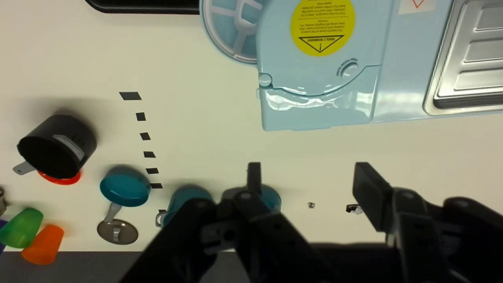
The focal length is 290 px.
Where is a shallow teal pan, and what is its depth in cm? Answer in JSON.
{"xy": [124, 187], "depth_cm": 71.3}
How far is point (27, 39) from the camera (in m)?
0.52
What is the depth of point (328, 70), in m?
0.32
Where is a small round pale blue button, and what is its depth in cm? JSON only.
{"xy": [349, 70], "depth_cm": 32.4}
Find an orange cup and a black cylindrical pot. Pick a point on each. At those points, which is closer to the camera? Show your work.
Orange cup: at (43, 244), depth: about 79.2 cm
Black cylindrical pot: at (57, 147), depth: about 53.6 cm
Compare the depths: 53.6 < 79.2
Closer to the camera: black cylindrical pot
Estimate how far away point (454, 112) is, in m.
0.35
